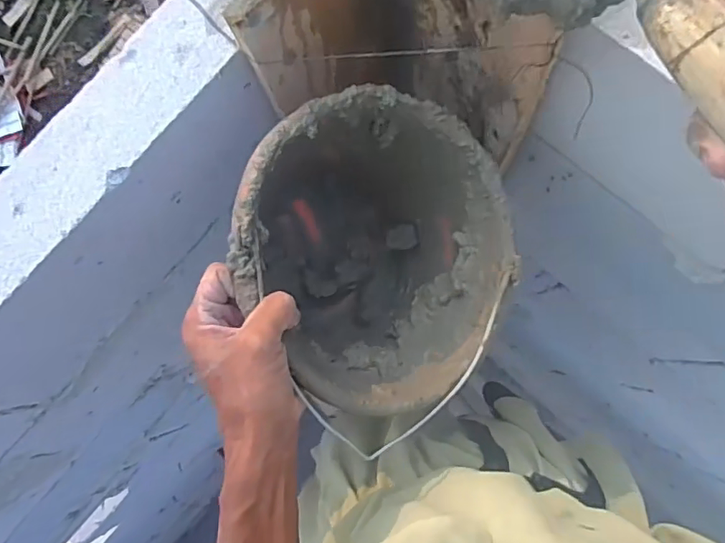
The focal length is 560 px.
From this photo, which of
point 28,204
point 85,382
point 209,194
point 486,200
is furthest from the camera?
point 85,382

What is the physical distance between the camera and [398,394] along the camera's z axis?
1.474 feet

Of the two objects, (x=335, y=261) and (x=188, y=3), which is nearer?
(x=188, y=3)

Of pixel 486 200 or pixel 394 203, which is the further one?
pixel 394 203

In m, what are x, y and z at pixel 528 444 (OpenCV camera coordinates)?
(0.164, 0.172, 0.561)

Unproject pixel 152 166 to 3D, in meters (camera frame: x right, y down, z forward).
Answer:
(-0.167, -0.084, 0.442)

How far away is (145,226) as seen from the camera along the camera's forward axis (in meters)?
0.499

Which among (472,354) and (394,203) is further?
(394,203)

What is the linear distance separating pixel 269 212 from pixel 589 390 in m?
1.424

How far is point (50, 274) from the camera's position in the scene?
1.416ft

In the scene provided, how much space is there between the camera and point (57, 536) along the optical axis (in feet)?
3.433

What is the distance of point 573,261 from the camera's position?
900mm

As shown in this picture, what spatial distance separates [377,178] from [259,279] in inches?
7.73

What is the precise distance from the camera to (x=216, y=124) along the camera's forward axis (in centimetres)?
47.7

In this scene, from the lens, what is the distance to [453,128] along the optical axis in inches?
18.21

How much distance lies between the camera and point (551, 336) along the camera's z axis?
1.747 metres

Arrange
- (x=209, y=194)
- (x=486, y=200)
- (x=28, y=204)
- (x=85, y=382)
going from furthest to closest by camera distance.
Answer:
(x=85, y=382), (x=209, y=194), (x=486, y=200), (x=28, y=204)

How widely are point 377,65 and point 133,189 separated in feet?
0.937

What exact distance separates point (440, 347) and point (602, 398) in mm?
1334

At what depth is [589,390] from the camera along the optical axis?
1.688 metres

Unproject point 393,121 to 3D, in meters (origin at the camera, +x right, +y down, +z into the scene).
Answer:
(0.025, -0.123, 0.457)

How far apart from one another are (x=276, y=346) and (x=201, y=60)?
22.8 centimetres

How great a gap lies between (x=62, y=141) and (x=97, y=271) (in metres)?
0.117
